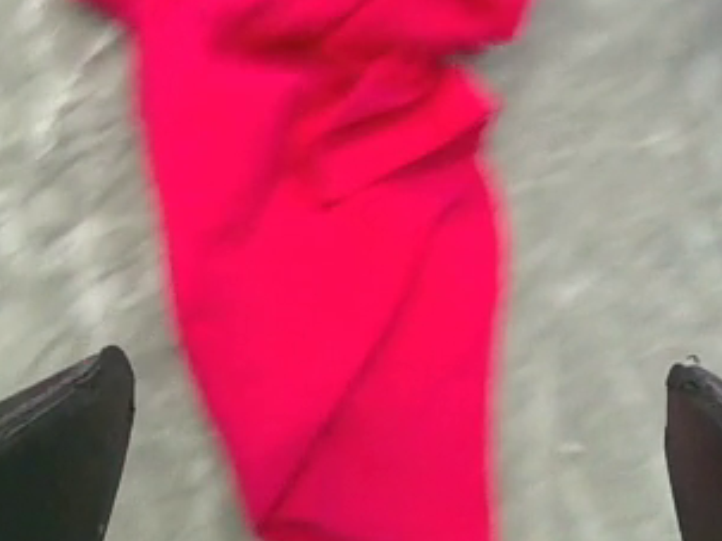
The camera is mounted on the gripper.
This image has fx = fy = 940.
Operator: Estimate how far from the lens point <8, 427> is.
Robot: 0.112 metres.
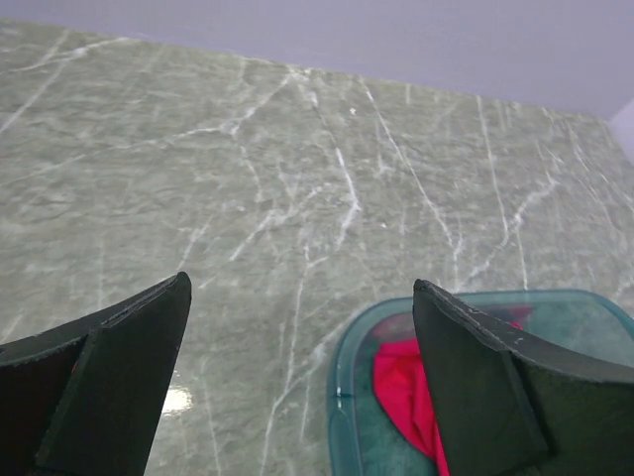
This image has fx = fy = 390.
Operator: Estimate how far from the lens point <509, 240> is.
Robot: 0.546 metres.
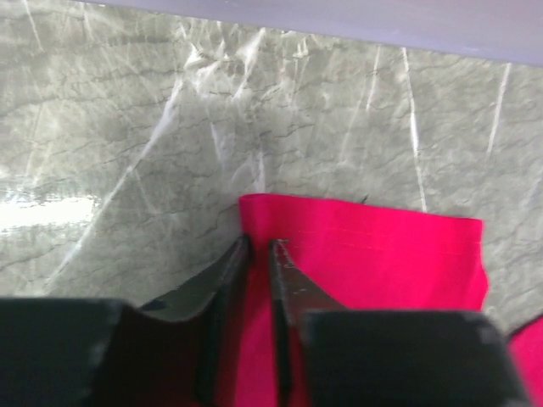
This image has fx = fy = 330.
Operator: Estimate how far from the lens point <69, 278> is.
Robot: 0.127 metres.
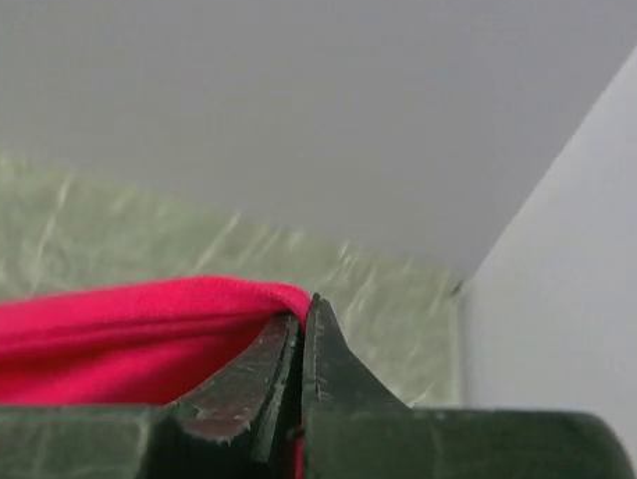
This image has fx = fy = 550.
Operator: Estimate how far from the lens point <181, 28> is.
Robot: 0.603 metres.
